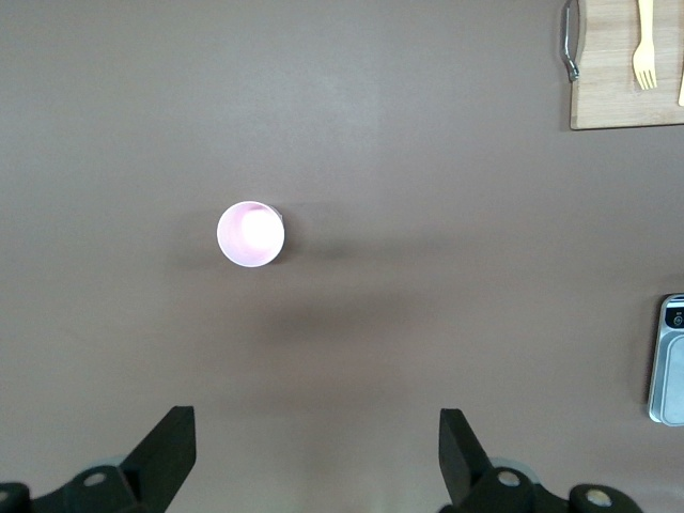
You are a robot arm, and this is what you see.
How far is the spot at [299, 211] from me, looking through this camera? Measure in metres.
0.552 metres.
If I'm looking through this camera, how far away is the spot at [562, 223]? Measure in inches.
22.4 inches.
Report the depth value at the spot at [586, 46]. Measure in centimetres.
51.3 centimetres.
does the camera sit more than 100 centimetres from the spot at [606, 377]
Nope.
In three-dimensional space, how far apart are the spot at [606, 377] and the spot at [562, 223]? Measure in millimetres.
254 millimetres.
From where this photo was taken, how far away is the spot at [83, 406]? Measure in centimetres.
60.1 centimetres.
